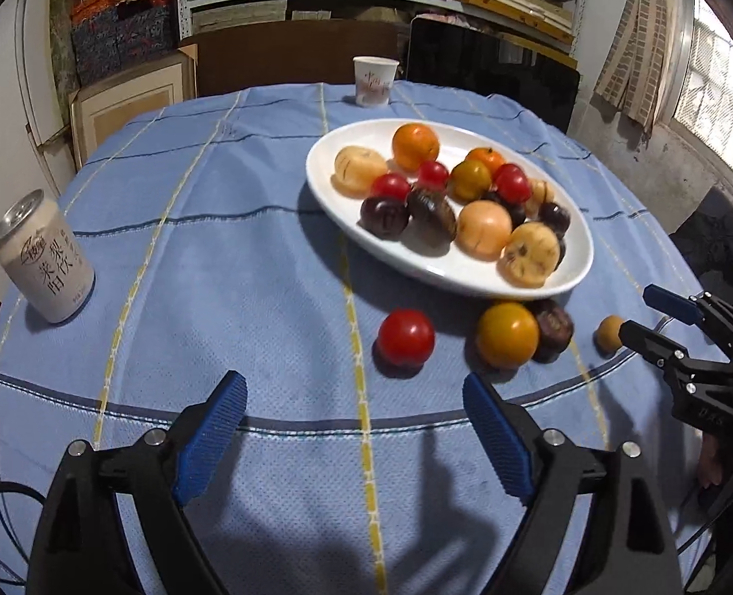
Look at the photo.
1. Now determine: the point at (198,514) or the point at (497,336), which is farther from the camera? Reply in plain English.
Comparing how far the point at (198,514) and the point at (497,336) are from the camera, the farther is the point at (497,336).
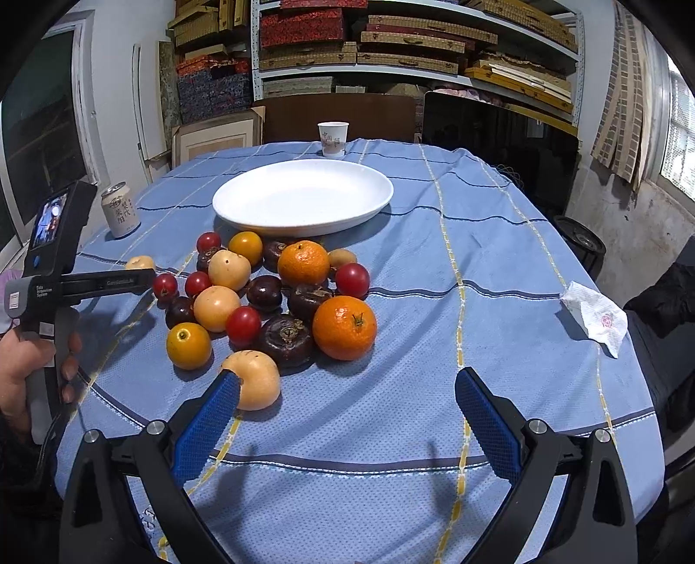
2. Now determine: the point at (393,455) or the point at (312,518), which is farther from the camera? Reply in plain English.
Comparing how far the point at (393,455) and the point at (312,518) are from the camera, the farther is the point at (393,455).
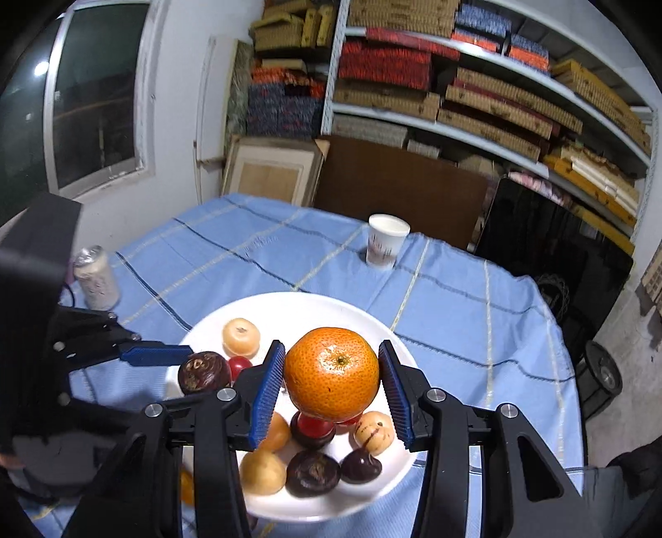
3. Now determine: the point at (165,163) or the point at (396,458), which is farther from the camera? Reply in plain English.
Comparing how far the point at (165,163) and the point at (396,458) are from the camera, the farther is the point at (165,163).
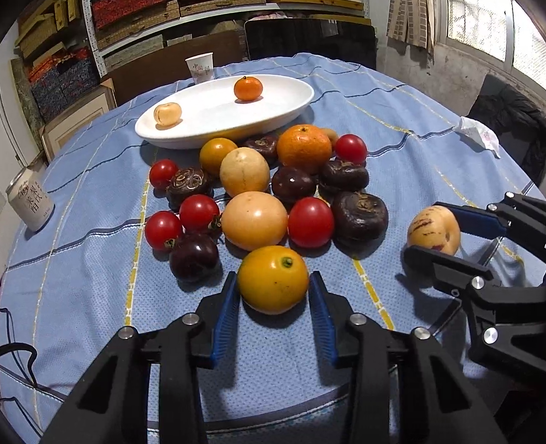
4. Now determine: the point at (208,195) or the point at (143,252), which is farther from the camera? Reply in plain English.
Comparing how far the point at (208,195) and the point at (143,252) are from the camera, the farther is the point at (208,195).
